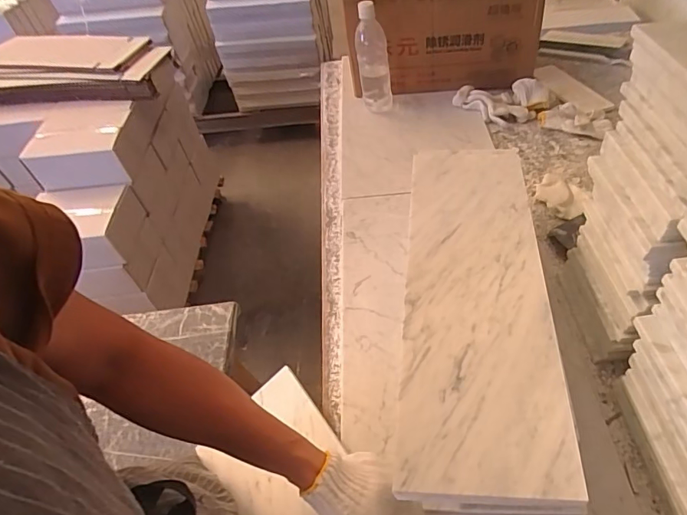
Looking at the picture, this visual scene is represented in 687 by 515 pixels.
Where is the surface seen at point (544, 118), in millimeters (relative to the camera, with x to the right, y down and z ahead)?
(411, -281, 869)

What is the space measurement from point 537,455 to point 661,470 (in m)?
0.18

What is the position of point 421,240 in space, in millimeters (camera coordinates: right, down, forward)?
(93, -19, 510)

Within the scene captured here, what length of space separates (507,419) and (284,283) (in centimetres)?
158.6

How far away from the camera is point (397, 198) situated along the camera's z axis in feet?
2.51

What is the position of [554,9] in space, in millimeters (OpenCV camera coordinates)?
(1098, -1273, 2229)

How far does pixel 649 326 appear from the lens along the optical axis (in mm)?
392

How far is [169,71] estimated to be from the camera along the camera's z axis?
1709mm

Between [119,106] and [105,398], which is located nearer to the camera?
[105,398]

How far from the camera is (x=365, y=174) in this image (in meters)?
0.84

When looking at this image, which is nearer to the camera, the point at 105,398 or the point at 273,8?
the point at 105,398

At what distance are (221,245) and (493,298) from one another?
167.4 centimetres

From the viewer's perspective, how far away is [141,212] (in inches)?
56.82

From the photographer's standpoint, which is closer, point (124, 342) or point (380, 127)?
point (124, 342)

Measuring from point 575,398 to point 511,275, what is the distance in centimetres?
16.6

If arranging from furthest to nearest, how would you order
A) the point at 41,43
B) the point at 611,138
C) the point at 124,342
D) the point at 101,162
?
the point at 41,43, the point at 101,162, the point at 611,138, the point at 124,342

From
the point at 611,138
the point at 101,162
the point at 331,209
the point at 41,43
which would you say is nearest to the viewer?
the point at 611,138

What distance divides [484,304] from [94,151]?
4.351ft

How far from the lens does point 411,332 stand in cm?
42.8

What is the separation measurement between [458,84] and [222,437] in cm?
88.4

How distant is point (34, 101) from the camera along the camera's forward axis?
62.99 inches

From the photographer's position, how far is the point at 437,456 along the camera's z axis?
0.35m

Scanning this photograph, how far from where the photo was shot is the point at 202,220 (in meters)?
1.84
